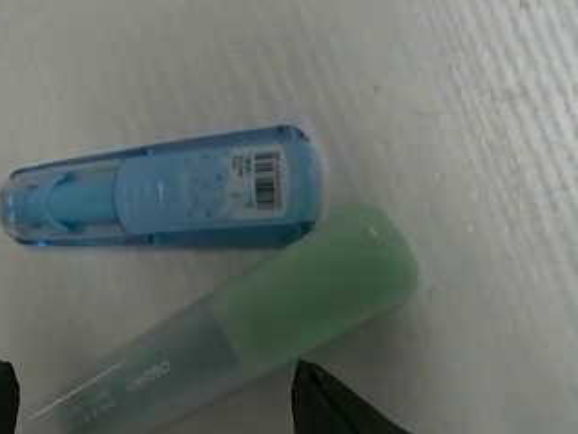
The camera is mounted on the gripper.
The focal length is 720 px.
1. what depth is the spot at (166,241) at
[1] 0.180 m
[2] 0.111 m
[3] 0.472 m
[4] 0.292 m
1
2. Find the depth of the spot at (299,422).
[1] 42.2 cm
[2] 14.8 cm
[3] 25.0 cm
2
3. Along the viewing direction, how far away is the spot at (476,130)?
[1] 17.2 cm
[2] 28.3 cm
1
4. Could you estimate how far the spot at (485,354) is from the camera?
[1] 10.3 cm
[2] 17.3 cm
2
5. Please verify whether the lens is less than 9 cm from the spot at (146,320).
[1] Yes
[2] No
2
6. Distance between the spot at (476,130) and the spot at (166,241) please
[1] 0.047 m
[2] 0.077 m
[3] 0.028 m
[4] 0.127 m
2
